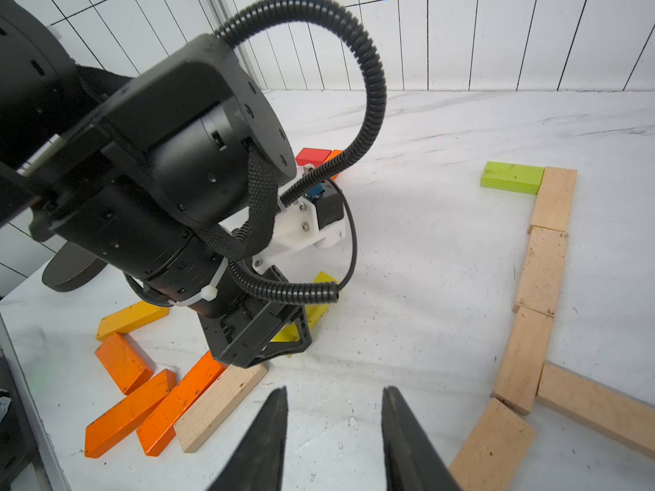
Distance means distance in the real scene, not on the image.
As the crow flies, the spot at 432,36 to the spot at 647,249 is 42.6 centimeters.
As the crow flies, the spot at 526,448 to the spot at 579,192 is 25.7 centimeters.
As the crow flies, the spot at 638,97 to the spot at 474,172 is 23.3 centimeters.
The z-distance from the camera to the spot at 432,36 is 47.2 centimeters.
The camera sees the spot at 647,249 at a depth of 23.9 centimeters.
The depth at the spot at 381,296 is 29.1 centimeters.
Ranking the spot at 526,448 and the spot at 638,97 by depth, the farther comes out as the spot at 638,97.
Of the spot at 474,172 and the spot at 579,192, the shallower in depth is the spot at 579,192.
